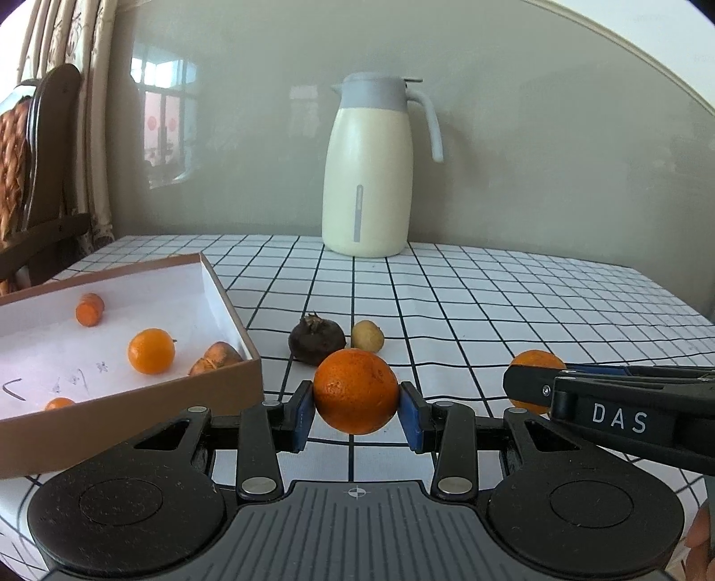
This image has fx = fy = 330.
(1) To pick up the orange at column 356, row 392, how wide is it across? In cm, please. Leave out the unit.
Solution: 3.5
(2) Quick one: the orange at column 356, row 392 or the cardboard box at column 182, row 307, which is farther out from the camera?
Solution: cardboard box
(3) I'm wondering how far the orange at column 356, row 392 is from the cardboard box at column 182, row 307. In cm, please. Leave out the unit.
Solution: 25.2
